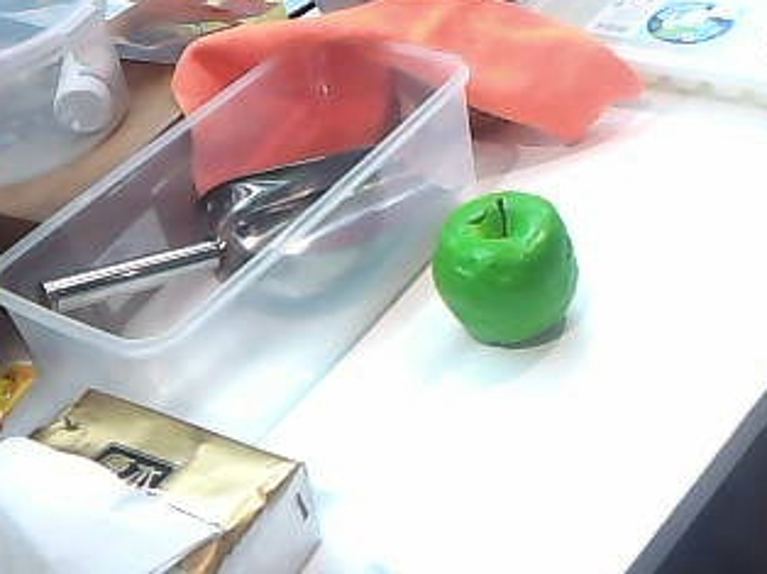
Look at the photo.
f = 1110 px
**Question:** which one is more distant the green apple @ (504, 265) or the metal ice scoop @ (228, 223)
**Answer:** The metal ice scoop.

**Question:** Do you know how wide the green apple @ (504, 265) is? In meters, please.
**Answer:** ~0.078 m.

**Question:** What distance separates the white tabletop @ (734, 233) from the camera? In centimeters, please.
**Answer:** ~67.0 cm.

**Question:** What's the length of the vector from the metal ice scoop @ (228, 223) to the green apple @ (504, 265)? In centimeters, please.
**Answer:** ~19.3 cm.

